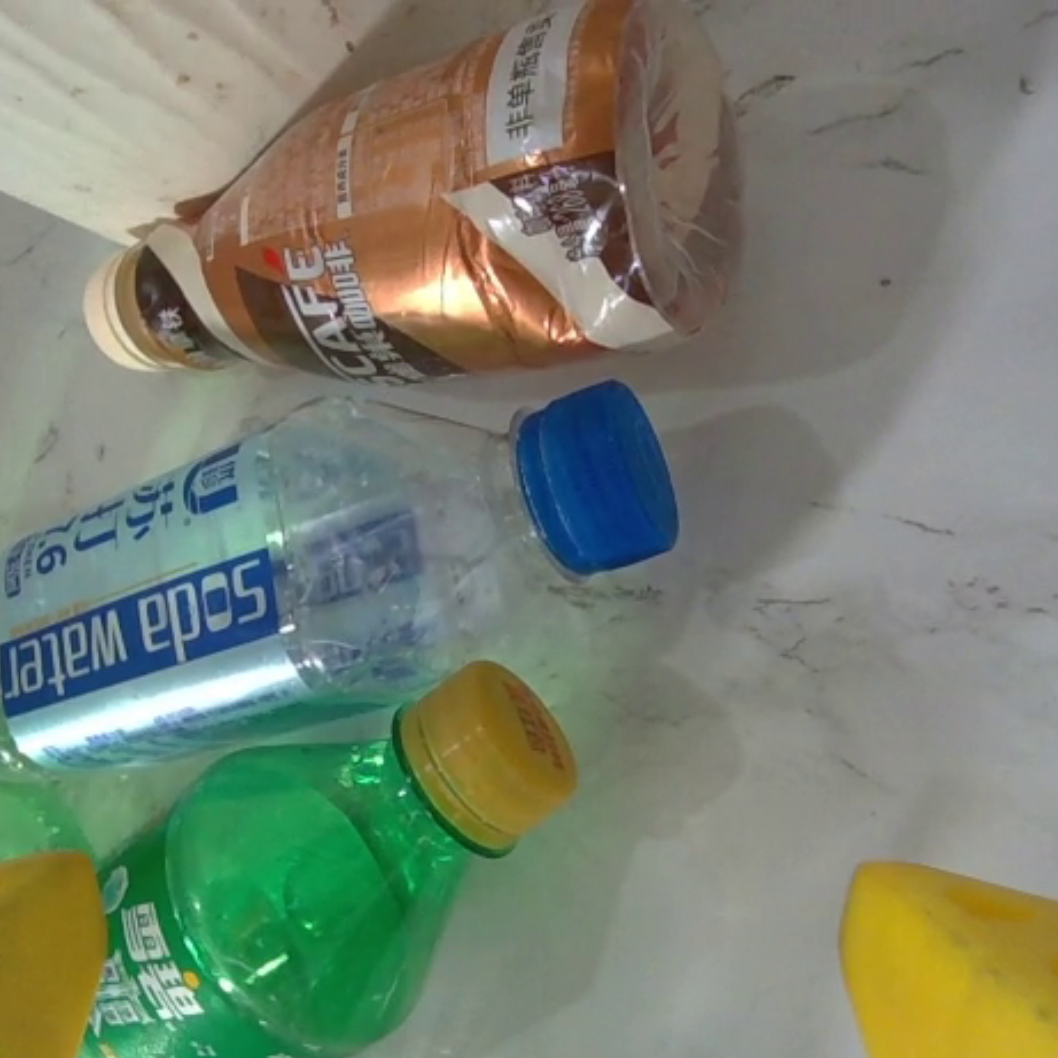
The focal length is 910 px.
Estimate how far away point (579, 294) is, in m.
0.147
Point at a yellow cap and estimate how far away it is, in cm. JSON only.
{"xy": [485, 751], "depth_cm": 15.0}
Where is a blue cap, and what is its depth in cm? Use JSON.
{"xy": [593, 464], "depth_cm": 15.1}
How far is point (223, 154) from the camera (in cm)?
20.4
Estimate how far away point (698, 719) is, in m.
0.177
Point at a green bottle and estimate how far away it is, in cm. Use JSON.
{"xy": [276, 916], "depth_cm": 15.4}
